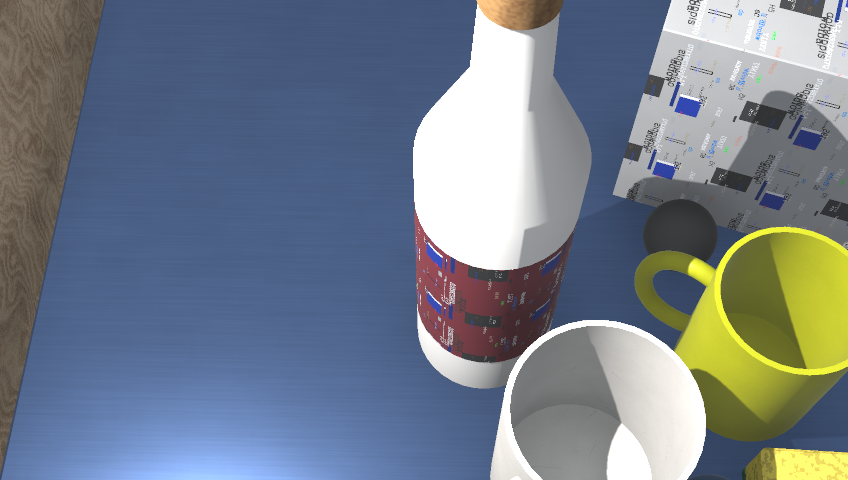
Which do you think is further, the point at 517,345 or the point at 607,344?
the point at 517,345

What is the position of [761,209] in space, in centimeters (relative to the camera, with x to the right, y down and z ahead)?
(19.8, -1.8, 60.6)

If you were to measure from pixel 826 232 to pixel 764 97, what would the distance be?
12.2 centimetres

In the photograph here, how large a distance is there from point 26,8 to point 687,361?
442mm

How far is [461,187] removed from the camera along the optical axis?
416 millimetres

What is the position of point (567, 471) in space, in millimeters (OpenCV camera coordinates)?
(78, 125, 560)

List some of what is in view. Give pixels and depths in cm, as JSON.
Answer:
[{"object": "ball", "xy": [681, 229], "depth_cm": 58.8}]

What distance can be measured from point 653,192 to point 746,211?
55mm

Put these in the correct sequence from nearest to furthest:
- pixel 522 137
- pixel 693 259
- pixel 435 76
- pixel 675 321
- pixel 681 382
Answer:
pixel 522 137 < pixel 681 382 < pixel 693 259 < pixel 675 321 < pixel 435 76

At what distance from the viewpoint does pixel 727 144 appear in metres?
0.57

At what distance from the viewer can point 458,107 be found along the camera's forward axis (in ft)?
1.32

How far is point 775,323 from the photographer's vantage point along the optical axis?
598 millimetres

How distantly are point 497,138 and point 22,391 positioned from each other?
34.3cm

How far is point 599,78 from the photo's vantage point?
690 mm

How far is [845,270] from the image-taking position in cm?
51.8

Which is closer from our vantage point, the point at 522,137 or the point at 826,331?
the point at 522,137

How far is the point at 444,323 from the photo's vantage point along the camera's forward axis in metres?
0.53

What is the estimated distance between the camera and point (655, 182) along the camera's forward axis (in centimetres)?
61.9
